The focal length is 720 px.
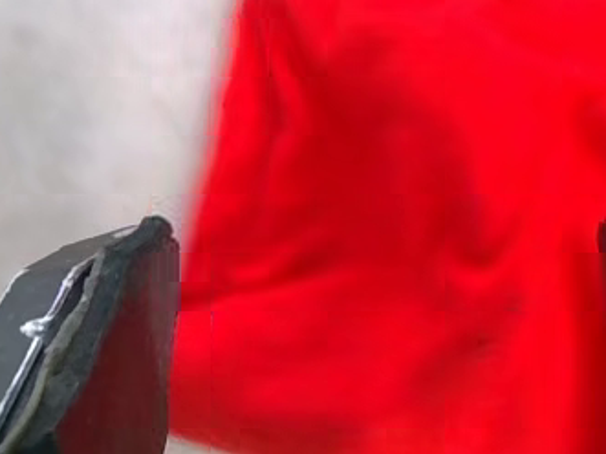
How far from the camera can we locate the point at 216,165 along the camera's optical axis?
14.6cm

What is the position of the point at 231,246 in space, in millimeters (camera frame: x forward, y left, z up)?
(136, 13, -3)

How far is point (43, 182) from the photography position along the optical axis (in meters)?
0.146

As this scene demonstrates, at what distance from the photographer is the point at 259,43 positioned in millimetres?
156

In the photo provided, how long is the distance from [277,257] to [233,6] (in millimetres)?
63

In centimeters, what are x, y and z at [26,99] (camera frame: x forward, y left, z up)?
(15.4, 5.9, 2.7)

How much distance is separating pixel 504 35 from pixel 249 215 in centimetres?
6.7

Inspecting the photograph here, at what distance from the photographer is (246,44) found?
157mm

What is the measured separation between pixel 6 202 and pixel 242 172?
4.8cm

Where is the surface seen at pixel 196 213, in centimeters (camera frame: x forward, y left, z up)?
(13.9, 2.0, 0.3)

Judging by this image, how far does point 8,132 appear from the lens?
0.151m

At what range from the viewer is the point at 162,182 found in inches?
5.66

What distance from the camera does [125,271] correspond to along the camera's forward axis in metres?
0.077

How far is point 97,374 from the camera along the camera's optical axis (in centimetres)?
6.7

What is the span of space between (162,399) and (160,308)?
1.1 centimetres

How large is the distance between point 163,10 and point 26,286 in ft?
0.336

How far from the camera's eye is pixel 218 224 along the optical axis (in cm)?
13.8
